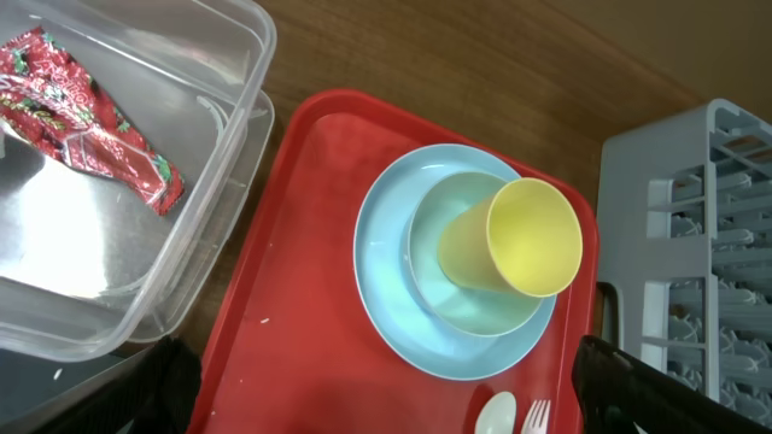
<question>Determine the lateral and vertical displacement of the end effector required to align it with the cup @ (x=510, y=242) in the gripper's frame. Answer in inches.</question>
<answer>Right by 3.3 in, down by 2.3 in</answer>
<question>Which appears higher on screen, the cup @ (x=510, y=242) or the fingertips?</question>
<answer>The cup @ (x=510, y=242)</answer>
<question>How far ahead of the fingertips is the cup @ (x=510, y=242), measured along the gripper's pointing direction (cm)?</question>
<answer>15.6 cm</answer>
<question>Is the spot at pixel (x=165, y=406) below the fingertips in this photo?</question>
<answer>Yes</answer>
